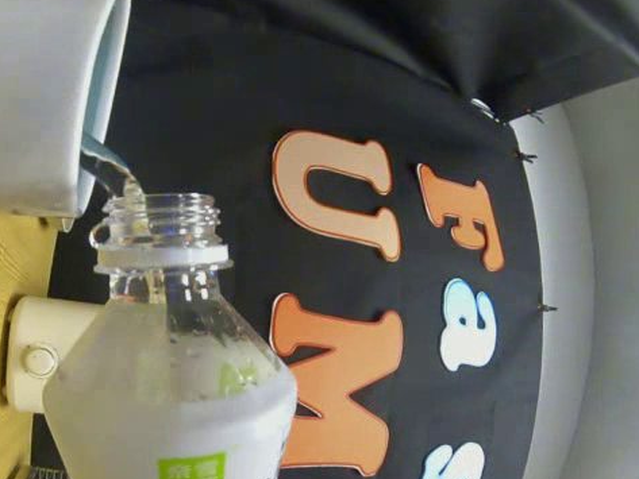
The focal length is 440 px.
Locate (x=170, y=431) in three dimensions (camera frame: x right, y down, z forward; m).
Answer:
(-0.025, 0.038, 0.067)

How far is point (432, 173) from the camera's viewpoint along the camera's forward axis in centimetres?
107.7

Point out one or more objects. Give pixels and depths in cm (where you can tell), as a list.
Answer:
- thin stream (112,166)
- bottle (173,452): 6.7 cm
- small white fixture (35,355)

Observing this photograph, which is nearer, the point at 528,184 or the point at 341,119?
the point at 341,119

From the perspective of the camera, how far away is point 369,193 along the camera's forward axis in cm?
92.9

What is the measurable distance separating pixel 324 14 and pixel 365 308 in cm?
77.0

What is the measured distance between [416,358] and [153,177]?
63.0 cm

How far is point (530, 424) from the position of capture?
1119 mm

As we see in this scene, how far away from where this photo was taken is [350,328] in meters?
0.775

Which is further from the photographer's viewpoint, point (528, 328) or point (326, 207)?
point (528, 328)

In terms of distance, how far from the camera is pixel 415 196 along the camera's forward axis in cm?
100.8

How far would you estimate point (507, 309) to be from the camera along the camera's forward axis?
111.8 cm

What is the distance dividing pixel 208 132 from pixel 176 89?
0.410 feet

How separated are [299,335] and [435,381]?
0.361m

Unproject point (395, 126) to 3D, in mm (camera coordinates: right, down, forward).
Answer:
(199, -320, 1058)

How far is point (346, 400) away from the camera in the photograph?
729 millimetres

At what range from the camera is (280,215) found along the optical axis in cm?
79.0
